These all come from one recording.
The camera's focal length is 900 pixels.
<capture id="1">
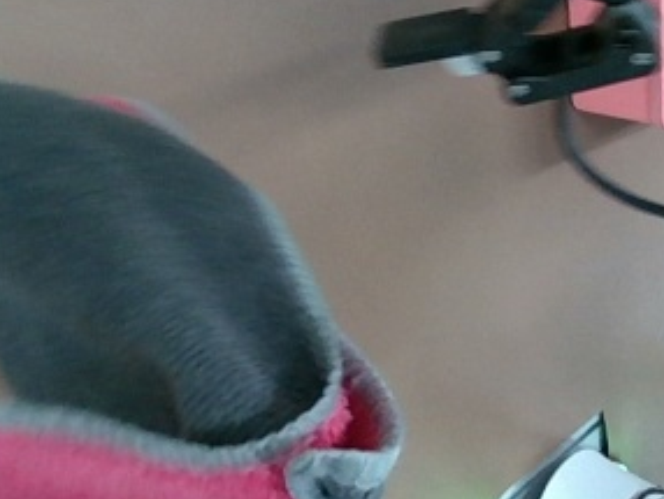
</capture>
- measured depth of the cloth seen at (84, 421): 15.7cm
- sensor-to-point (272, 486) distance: 15.9cm
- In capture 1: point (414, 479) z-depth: 77.9cm
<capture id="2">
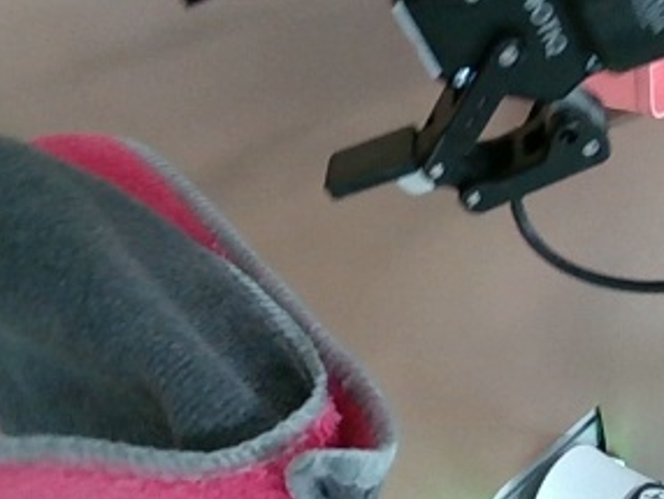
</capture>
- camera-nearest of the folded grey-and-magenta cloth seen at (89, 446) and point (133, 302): the folded grey-and-magenta cloth seen at (89, 446)
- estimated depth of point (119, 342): 19.7cm
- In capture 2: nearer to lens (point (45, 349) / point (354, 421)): point (354, 421)
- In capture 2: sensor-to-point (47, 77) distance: 50.2cm
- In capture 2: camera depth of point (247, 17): 58.3cm
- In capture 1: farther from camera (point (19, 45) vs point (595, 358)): point (595, 358)
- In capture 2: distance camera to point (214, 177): 58.8cm
